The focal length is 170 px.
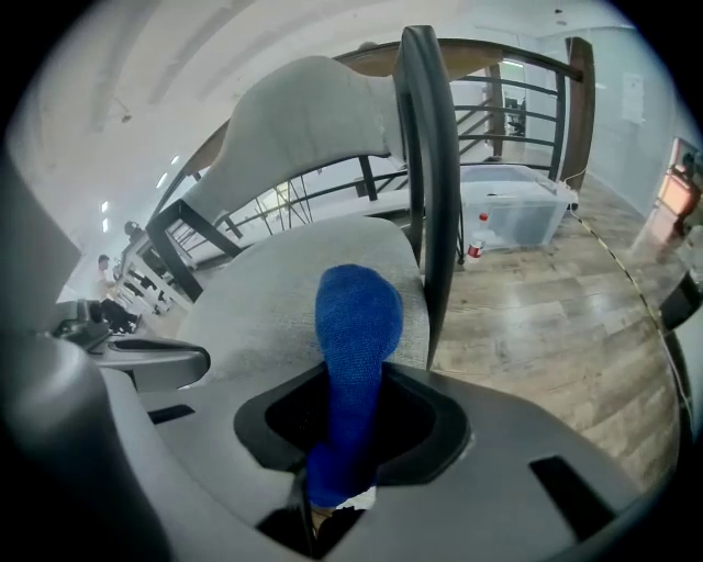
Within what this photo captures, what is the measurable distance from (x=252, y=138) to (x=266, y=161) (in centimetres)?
6.7

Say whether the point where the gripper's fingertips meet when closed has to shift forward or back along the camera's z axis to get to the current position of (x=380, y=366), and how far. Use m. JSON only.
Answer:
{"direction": "back", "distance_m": 0.022}

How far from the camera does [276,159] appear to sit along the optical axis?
323 mm

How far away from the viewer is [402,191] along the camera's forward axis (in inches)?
42.51

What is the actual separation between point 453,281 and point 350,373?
682mm

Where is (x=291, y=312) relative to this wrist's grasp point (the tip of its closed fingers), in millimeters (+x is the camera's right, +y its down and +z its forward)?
(-55, -20, 59)

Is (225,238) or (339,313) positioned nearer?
(339,313)

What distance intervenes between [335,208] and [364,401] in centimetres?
130.5

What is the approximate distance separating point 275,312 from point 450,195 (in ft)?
0.62

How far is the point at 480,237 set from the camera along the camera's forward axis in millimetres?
575

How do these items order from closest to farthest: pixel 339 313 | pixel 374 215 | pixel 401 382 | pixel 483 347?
pixel 401 382
pixel 339 313
pixel 483 347
pixel 374 215

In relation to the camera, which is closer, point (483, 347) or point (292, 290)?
point (292, 290)

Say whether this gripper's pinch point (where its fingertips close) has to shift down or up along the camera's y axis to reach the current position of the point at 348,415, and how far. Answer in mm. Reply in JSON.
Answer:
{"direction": "down", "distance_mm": 20}

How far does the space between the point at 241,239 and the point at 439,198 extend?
1.88 metres

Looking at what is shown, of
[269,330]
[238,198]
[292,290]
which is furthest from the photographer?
[238,198]

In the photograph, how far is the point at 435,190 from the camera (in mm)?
86

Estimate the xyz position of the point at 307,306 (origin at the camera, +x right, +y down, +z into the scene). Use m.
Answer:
(-0.046, 0.026, 0.165)

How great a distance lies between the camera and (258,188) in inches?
14.05

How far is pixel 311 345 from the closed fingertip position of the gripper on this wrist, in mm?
41

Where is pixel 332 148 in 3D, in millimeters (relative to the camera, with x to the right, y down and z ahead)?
(-41, -273, 289)

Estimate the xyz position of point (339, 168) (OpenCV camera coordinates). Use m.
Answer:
(-0.175, -1.648, 2.164)

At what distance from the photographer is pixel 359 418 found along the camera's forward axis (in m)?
0.08

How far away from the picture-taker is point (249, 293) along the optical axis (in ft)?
0.71

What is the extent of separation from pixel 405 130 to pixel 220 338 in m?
0.33

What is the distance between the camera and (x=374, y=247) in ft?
0.68

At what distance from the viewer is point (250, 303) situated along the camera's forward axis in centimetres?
19.7
